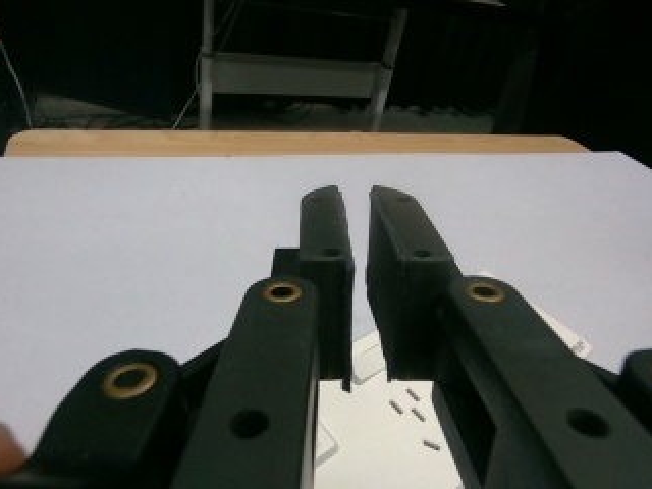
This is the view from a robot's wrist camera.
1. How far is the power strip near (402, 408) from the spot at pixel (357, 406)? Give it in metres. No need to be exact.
~0.02 m
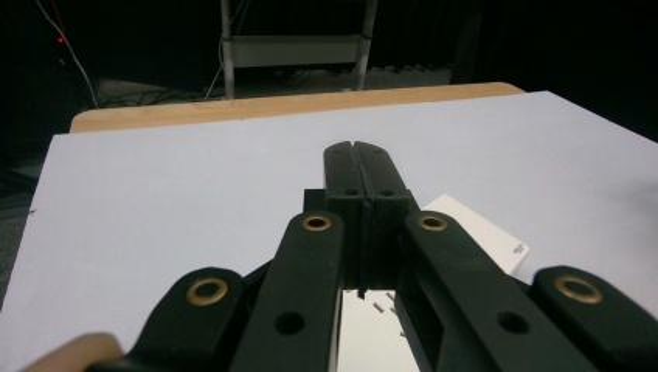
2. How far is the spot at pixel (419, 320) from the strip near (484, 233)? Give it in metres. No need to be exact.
~0.24 m
